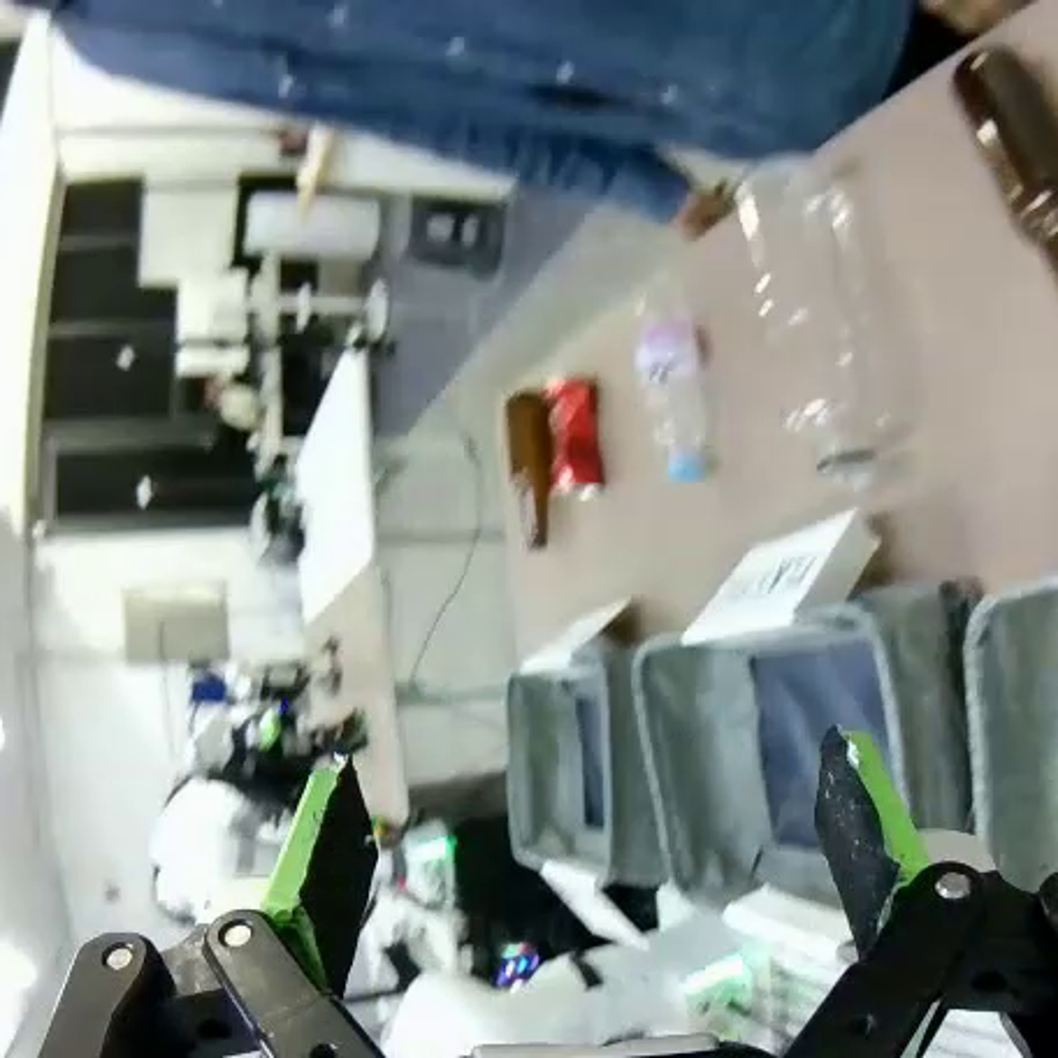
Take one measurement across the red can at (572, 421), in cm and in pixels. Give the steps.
Physical size ≈ 13.3 cm
Opposite edges: (568, 378), (579, 496)
Apparent size = √((579 − 568)² + (496 − 378)²) = 119 px
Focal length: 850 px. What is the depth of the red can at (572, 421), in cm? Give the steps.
Distance = focal length × physical size ÷ apparent size = 850 × 13.3 ÷ 119 = 95.0 cm
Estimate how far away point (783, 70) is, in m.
0.545
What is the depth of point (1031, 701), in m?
0.402
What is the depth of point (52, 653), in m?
4.961
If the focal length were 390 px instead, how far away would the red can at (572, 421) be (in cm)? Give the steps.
Distance = focal length × physical size ÷ apparent size = 390 × 13.3 ÷ 119 = 43.6 cm
